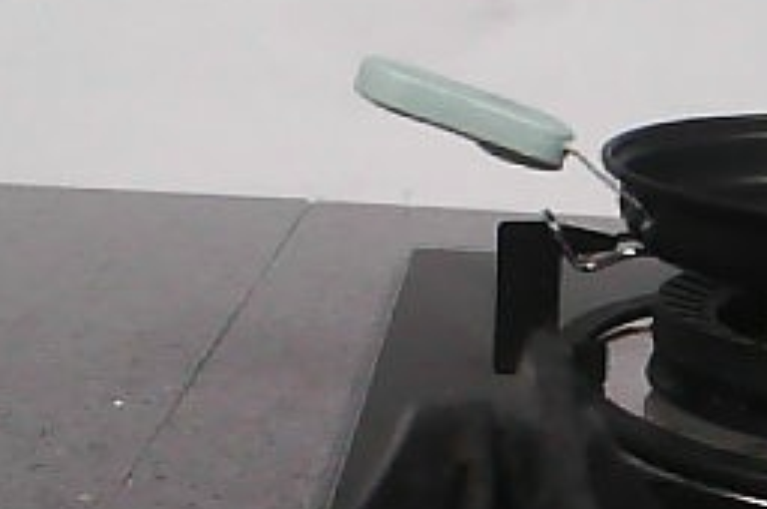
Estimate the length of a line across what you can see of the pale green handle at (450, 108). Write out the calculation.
Actual size ≈ 6.3 cm
Opposite edges: (356, 76), (568, 150)
Size in pixels = √((568 − 356)² + (150 − 76)²) = 225 px
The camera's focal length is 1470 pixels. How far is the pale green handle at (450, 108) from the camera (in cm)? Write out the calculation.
Distance = focal length × actual size / size in pixels = 1470 × 6.3 / 225 = 41.2 cm
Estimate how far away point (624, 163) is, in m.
0.460
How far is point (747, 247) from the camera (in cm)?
39.1
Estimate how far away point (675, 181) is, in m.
0.500
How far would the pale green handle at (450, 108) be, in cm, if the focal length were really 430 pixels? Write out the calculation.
Distance = focal length × actual size / size in pixels = 430 × 6.3 / 225 = 12.0 cm
